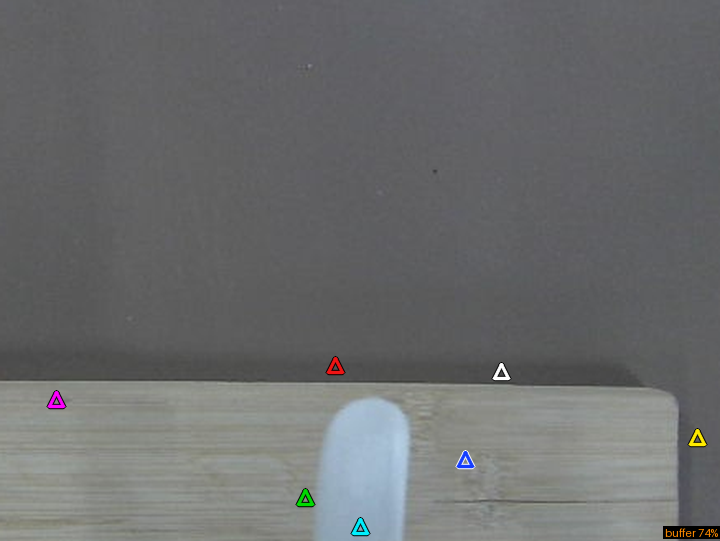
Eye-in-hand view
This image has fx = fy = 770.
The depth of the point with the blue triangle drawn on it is 0.238 m.
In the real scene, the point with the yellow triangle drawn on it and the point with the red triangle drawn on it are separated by 0.126 m, point to point.
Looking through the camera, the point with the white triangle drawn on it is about 0.258 m away.
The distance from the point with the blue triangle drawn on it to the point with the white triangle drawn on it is 0.034 m.
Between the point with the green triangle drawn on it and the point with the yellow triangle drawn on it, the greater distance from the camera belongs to the point with the yellow triangle drawn on it.
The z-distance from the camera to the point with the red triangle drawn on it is 0.248 m.
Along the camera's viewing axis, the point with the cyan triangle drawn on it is 0.146 m out.
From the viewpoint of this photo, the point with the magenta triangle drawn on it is 0.219 m away.
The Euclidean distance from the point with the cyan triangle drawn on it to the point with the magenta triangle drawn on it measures 0.115 m.
